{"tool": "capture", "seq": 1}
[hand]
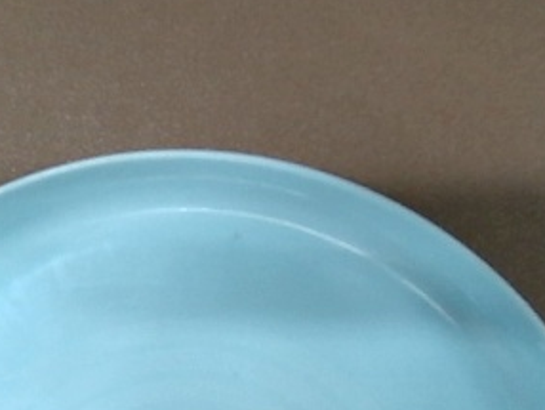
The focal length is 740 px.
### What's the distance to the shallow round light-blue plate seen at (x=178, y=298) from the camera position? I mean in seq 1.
about 16 cm

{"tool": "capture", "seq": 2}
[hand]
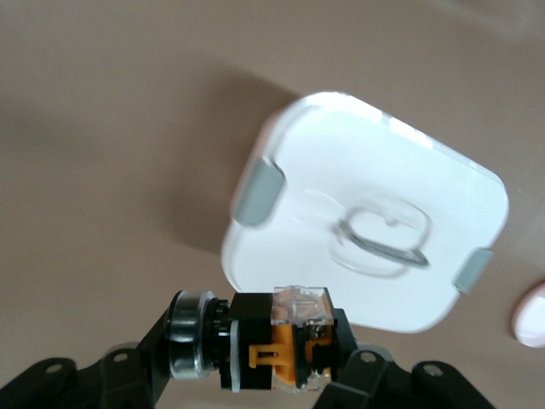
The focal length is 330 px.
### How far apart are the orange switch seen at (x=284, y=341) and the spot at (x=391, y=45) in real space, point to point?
about 45 cm

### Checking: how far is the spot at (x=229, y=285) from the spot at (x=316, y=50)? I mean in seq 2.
about 37 cm

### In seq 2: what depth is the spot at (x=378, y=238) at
about 37 cm

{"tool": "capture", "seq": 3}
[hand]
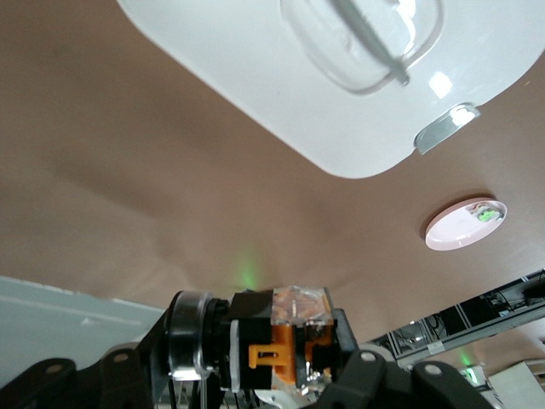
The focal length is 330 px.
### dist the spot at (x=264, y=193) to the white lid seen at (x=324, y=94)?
about 32 cm

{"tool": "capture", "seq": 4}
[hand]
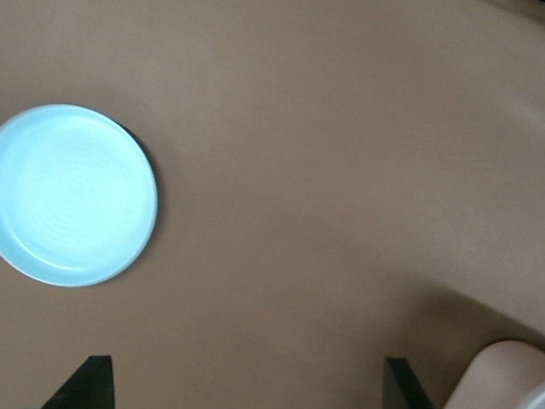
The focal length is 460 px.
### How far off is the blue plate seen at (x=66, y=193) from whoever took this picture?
about 48 cm

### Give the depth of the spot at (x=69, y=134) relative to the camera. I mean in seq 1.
about 16 cm

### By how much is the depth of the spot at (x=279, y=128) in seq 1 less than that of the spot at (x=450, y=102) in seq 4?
31 cm

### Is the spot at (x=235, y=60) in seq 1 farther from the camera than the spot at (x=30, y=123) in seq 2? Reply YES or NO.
NO

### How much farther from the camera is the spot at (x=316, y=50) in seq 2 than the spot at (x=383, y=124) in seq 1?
27 cm

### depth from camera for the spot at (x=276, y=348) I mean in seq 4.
about 50 cm

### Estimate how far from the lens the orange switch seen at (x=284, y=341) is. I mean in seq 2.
about 13 cm

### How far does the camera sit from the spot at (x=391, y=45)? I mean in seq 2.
about 45 cm

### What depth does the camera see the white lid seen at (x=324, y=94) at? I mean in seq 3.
about 28 cm

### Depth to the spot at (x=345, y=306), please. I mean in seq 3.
about 106 cm

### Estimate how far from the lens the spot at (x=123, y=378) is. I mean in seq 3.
about 10 cm

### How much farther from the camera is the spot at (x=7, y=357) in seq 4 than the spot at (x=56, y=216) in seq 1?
35 cm

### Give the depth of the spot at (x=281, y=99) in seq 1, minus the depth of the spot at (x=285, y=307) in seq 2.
3 cm

